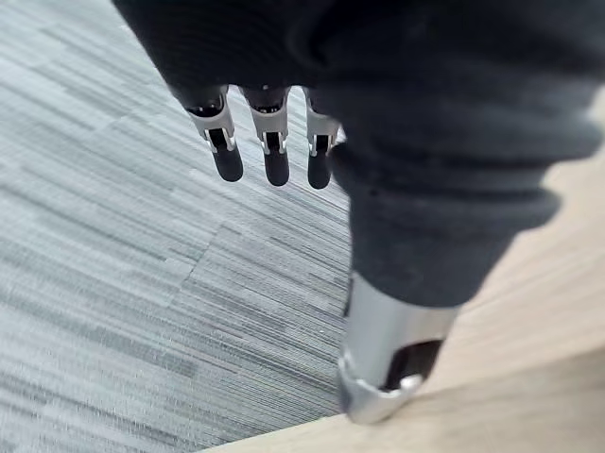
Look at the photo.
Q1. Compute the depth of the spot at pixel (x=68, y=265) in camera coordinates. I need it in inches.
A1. 25.7in.

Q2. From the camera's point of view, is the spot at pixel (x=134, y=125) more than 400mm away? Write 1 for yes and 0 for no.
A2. 1

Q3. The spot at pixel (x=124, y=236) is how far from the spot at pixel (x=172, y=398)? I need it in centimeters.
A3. 42.1cm.

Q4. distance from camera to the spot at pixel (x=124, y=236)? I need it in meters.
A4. 0.748m.

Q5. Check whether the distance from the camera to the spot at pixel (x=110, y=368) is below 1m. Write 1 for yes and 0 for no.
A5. 1

